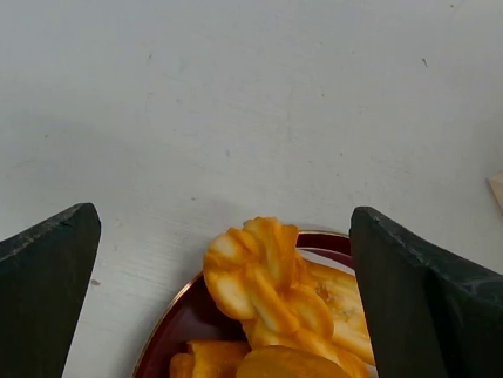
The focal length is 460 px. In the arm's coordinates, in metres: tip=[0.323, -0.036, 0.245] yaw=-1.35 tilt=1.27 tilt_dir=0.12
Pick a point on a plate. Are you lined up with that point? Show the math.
Plate: at (191, 317)
Spot straight below the gripper: (140, 288)
Offset right in the picture: about 0.038 m
Offset up in the picture: about -0.022 m
Picture right, in the arm's axes = (cos(yaw), sin(yaw)) = (cos(-1.35), sin(-1.35)) = (0.219, -0.976)
Picture up, in the arm's axes = (-sin(yaw), cos(yaw)) = (0.976, 0.219)
Move = offset right * picture right + offset up * picture up = 0.038 * (0.219, -0.976) + (-0.022) * (0.976, 0.219) = (-0.013, -0.042) m
New position = tip + move = (0.323, -0.036) + (-0.013, -0.042) = (0.310, -0.078) m
Distance to move = sqrt((-0.013)^2 + (-0.042)^2) = 0.044 m
Lined up (within 0.02 m)? 0.044 >= 0.02, so no
